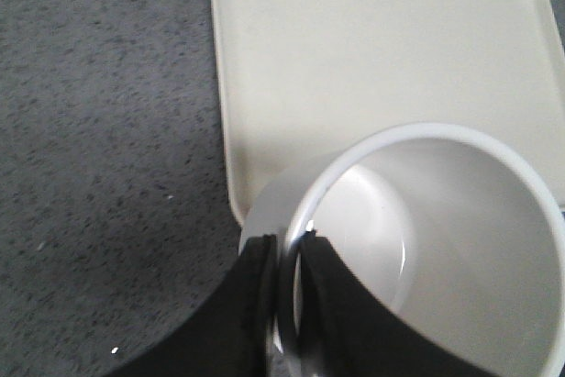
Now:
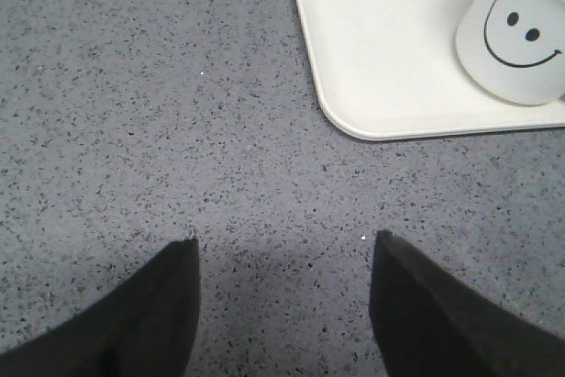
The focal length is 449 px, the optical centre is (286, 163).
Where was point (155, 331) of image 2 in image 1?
on the gripper
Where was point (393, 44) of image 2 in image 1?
[312, 124]
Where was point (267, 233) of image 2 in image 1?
hidden
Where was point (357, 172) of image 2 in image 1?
hidden
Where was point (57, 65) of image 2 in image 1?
out of view
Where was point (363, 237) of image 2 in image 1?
hidden
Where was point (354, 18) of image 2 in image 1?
[275, 91]
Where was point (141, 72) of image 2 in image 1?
[27, 160]
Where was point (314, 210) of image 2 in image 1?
hidden
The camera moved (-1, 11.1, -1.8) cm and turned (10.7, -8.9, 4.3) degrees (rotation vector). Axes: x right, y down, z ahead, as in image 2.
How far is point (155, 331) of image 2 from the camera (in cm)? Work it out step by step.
Same point in image 1: it moves with the camera, so can't triangulate
Estimated depth ≈ 8.6 cm
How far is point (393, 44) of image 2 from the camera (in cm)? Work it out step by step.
Same point in image 1: (312, 124)
Lens distortion: small
With the camera's turn undone = (312, 124) rotated by (-10.7, 8.9, -4.3) degrees = (383, 204)
Disparity in y = 204 − 44 = 160 px
Pixels from centre = 204 − 163 = 41 px
Depth = (focal length × move down − pixels from centre × move ahead) ÷ disparity = (449 × 11.1 − 41 × (-1.8)) ÷ 160 = (4983.9 − (-73.8)) ÷ 160 = 5057.7 ÷ 160 = 31.6 cm
